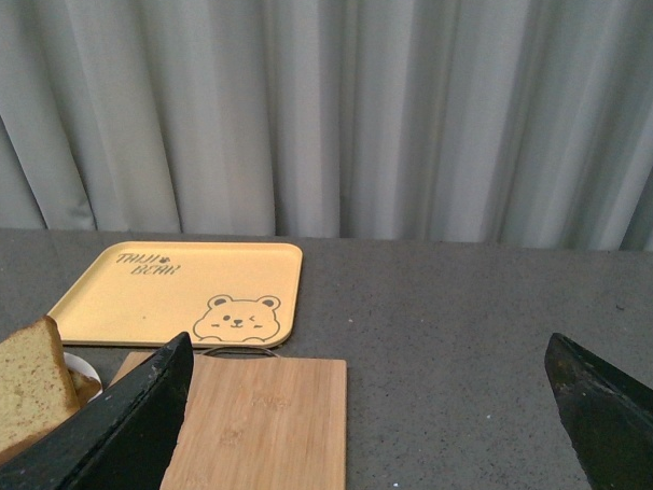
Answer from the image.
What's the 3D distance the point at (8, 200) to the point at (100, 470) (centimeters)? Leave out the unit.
83.7
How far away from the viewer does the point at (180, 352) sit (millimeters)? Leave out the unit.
91
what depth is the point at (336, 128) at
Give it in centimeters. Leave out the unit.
66.0
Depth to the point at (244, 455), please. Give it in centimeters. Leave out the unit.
36.1
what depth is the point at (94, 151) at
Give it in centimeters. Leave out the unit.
67.5
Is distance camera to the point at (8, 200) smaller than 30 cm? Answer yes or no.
no
